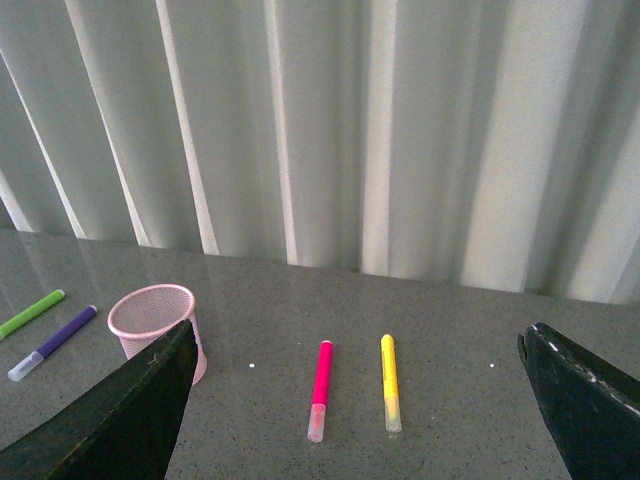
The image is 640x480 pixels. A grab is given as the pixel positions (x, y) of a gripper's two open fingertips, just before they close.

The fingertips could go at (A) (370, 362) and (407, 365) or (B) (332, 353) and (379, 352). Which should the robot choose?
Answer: A

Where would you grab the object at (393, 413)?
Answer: [[374, 376], [404, 377]]

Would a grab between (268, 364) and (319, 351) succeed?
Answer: No

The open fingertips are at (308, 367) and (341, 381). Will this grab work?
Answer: Yes

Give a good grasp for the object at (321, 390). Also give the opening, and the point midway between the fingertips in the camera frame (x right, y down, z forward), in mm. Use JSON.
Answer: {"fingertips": [[306, 384], [338, 386]], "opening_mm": 37, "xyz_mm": [3, 162, 459]}

